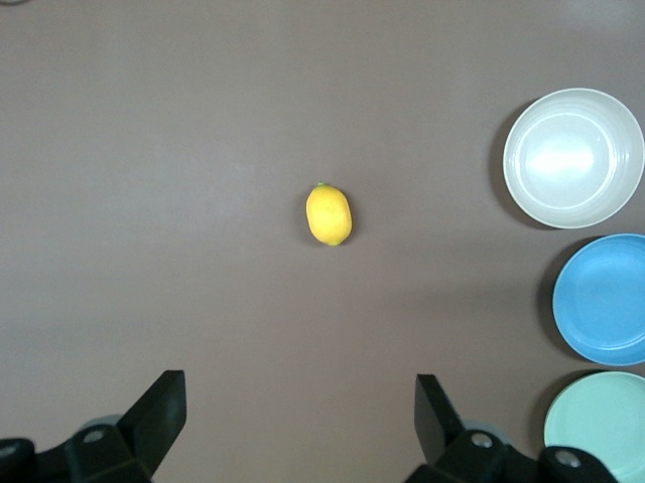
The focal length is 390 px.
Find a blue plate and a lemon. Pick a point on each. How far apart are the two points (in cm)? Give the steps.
Blue plate: pixel (599, 294), depth ≈ 58.4 cm
Lemon: pixel (328, 206), depth ≈ 53.8 cm
Difference across the image ≈ 42.9 cm
Depth difference = 58.4 − 53.8 = 4.6 cm
Distance = √(difference across the image² + depth difference²) = √(42.9² + 4.6²) = 43.1 cm
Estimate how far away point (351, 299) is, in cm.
61.0
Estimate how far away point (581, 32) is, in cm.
55.9
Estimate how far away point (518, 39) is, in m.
0.564
